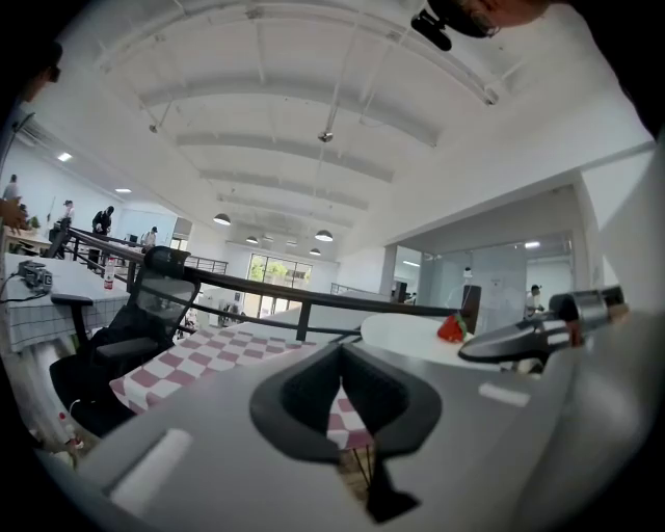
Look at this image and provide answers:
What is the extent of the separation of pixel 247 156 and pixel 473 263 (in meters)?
5.902

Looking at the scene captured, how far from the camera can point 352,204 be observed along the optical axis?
432.5cm

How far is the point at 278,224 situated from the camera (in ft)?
18.289

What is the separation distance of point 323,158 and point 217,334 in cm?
345.7

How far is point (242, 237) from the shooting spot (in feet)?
17.922

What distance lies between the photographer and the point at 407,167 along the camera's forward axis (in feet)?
8.839

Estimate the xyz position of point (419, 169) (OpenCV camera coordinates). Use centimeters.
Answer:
(148.8, -173.2, 234.9)

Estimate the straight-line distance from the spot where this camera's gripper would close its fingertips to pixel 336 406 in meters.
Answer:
0.457

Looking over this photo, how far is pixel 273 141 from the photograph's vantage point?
260.4 cm

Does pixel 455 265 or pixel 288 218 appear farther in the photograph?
pixel 288 218

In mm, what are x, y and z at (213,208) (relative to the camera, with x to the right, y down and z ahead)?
(-4412, -2110, 4632)

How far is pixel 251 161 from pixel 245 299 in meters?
4.660

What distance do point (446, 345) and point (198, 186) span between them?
6.144 meters

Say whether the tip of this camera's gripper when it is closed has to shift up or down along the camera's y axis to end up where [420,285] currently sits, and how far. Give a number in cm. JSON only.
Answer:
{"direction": "down", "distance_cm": 47.4}

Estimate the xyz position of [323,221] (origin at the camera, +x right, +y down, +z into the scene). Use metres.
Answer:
(-0.425, -1.570, 5.351)

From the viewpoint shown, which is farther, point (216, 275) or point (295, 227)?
point (295, 227)

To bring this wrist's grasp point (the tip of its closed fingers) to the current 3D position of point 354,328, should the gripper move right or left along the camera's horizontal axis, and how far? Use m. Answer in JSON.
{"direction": "right", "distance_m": 0.313}

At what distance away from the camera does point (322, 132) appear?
1.628m

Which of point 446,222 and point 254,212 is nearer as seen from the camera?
point 446,222

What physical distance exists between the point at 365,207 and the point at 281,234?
329.2cm

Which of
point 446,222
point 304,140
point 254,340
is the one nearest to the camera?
point 254,340

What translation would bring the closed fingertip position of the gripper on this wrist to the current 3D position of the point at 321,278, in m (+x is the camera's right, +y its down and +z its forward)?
(-0.543, 0.413, 5.741)

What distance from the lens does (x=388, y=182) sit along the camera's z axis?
3.210m

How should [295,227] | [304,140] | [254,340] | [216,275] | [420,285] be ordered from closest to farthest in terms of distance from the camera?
[254,340] < [216,275] < [304,140] < [420,285] < [295,227]

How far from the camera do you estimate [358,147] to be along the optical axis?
2.564 m

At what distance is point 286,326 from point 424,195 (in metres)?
2.639

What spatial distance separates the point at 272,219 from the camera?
538.3cm
